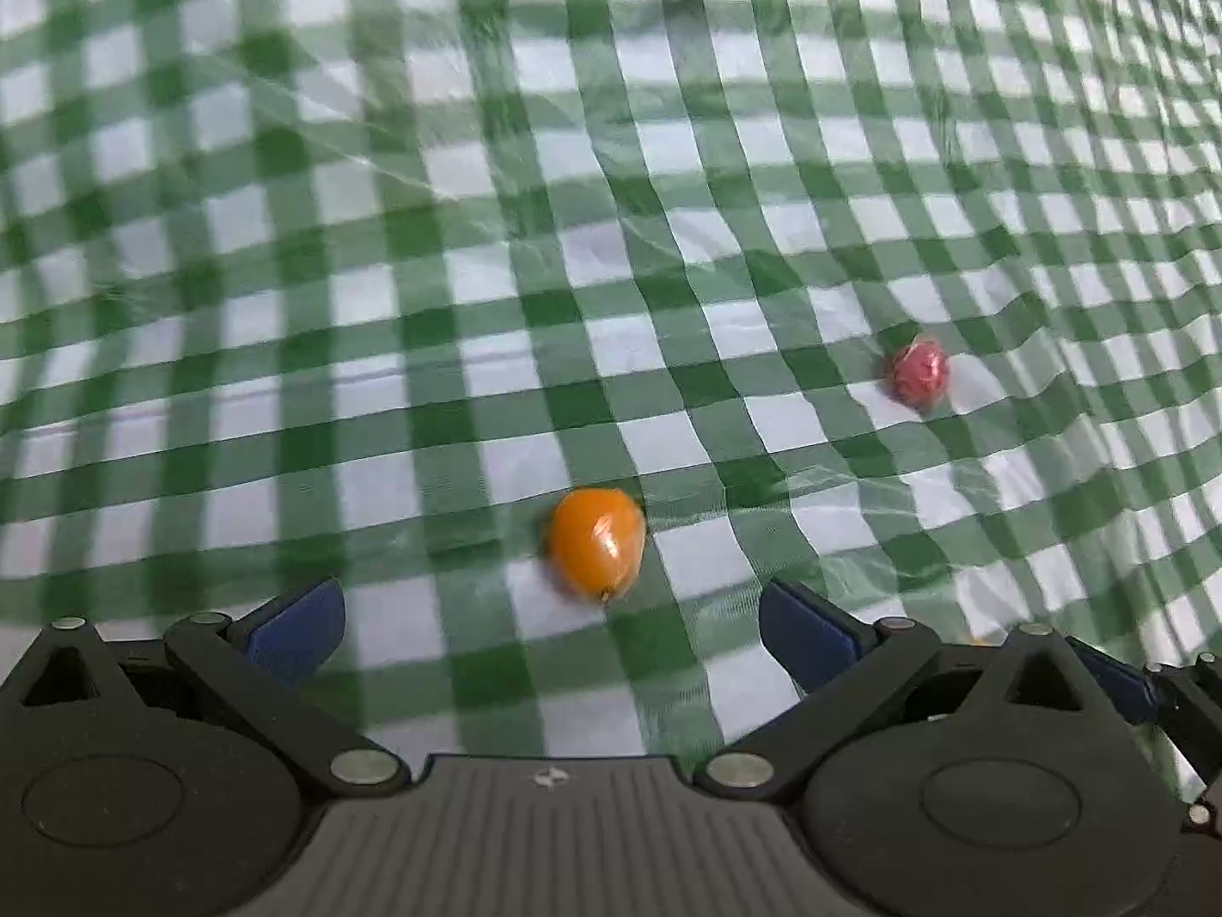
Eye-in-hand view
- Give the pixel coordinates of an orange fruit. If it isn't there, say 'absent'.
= <598, 544>
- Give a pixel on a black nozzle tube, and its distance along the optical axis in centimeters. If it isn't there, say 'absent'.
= absent
